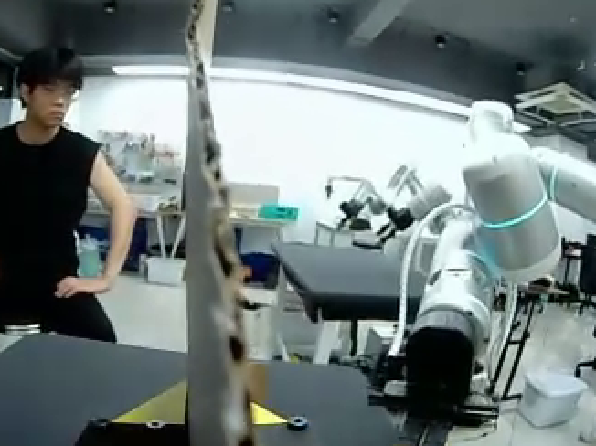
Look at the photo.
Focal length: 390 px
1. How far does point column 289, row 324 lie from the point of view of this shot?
227.2 cm
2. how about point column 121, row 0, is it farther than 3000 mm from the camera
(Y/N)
Y
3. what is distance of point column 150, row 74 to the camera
471.8 cm
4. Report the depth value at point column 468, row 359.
32.1 cm
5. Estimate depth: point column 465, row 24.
401.7 cm
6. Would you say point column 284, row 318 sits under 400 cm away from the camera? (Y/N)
Y
